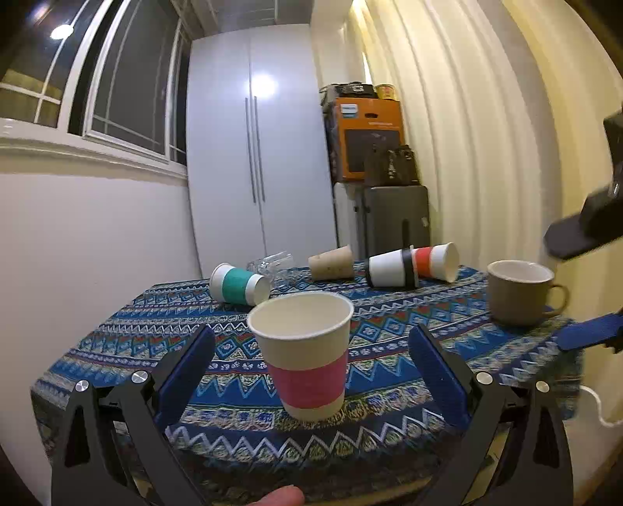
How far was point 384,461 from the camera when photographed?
0.417ft

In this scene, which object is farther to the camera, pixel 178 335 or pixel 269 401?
pixel 178 335

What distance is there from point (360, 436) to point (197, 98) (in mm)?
2018

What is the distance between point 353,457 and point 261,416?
85 millimetres

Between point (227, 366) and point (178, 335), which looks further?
point (178, 335)

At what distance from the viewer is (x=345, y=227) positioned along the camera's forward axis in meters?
1.59

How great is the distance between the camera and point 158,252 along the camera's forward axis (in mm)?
1104

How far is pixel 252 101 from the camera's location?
141.2 centimetres

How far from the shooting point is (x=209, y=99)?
1361 mm

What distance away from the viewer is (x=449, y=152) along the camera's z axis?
956 mm

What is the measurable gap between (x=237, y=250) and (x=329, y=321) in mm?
1565

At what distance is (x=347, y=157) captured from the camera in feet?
4.35

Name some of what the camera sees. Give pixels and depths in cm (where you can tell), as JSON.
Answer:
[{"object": "tan mug", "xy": [520, 292]}, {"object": "clear glass", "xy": [273, 265]}, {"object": "pink band", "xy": [308, 387]}, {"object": "patterned tablecloth", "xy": [389, 335], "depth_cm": 27.5}]

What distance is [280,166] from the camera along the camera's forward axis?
1.55 metres

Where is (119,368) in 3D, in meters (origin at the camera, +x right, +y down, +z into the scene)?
(-0.257, 0.143, 0.218)

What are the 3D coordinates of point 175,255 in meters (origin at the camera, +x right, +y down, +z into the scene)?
(-0.842, -0.032, 1.302)

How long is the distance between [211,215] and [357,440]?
1.67 m

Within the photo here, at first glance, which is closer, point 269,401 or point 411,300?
point 269,401
